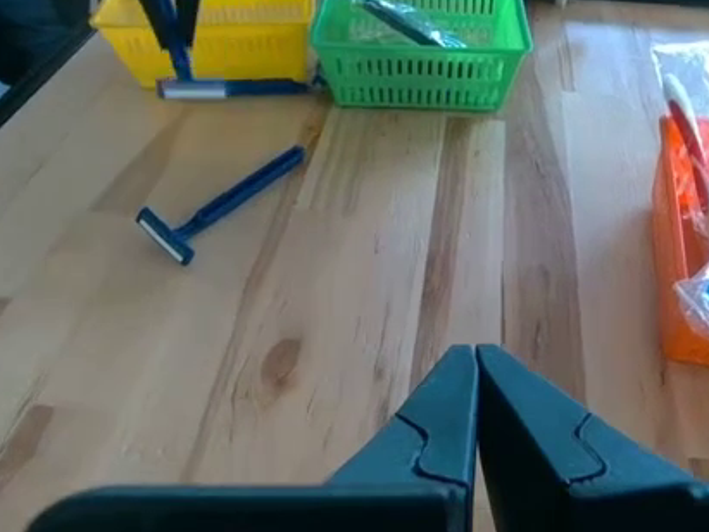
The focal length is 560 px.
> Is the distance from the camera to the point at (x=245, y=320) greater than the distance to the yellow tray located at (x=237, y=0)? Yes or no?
No.
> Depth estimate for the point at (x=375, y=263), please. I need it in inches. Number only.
12.9
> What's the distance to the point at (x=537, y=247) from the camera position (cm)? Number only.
32.8
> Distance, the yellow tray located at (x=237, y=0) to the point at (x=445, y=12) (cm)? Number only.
17.6
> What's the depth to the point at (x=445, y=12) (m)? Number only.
0.453
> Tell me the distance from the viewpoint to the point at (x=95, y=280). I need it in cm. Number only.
33.4
